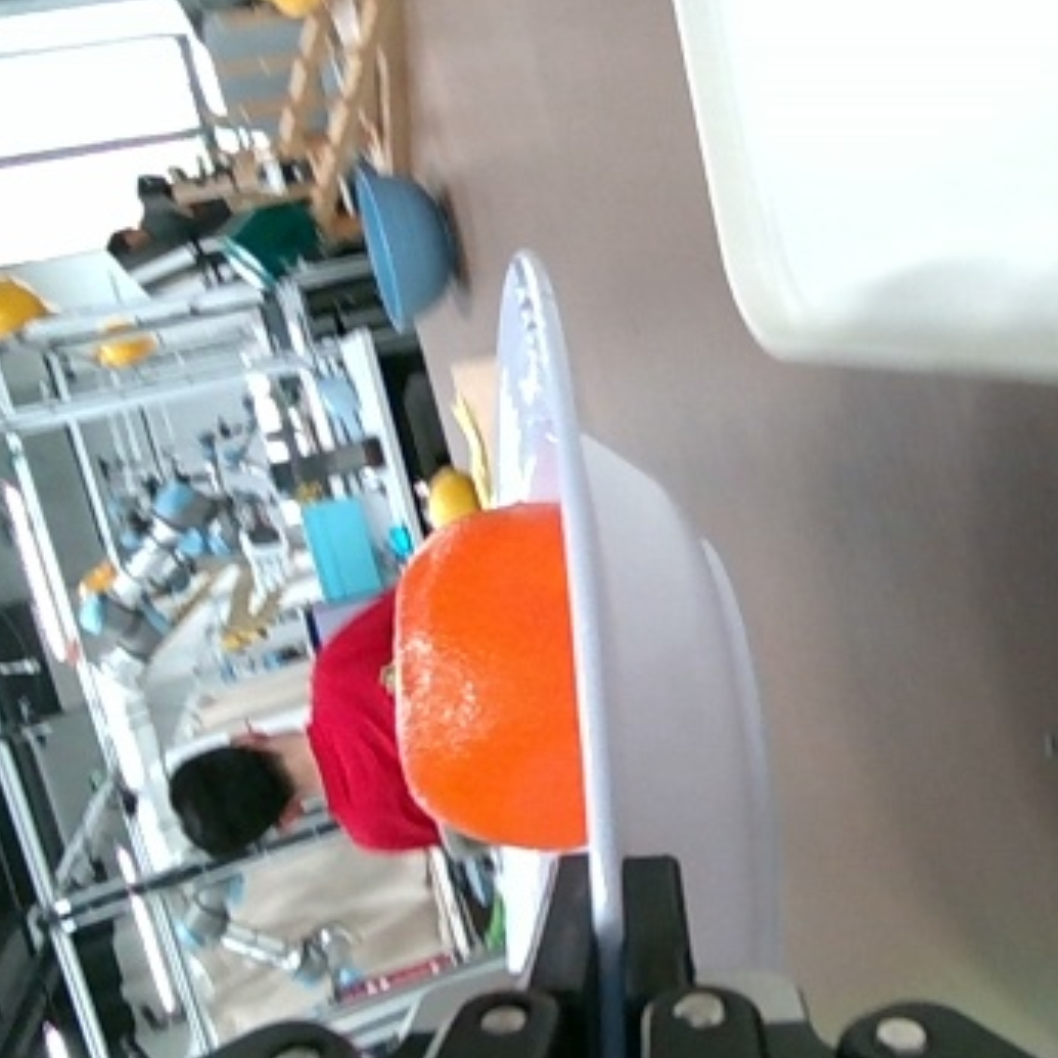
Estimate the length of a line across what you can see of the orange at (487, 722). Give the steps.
Physical size ≈ 6.1 cm
Edges: (472, 518), (497, 842)
Apparent size = √((497 - 472)² + (842 - 518)²) = 325 px
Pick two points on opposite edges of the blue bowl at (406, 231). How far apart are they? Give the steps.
Physical size ≈ 11.2 cm
Edges: (392, 175), (426, 309)
Apparent size = √((426 - 392)² + (309 - 175)²) = 138 px
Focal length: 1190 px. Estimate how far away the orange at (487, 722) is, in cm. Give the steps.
Distance from the camera = focal length · physical size / apparent size = 1190 · 6.1 / 325 = 22.3 cm
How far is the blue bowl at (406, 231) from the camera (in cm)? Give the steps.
Distance from the camera = focal length · physical size / apparent size = 1190 · 11.2 / 138 = 96.6 cm
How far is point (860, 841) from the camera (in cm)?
46.7
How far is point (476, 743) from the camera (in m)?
0.21
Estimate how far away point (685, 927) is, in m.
0.14
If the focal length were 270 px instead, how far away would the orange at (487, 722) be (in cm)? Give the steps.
Distance from the camera = focal length · physical size / apparent size = 270 · 6.1 / 325 = 5.1 cm
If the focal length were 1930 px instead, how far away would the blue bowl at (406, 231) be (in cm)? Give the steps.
Distance from the camera = focal length · physical size / apparent size = 1930 · 11.2 / 138 = 156.6 cm
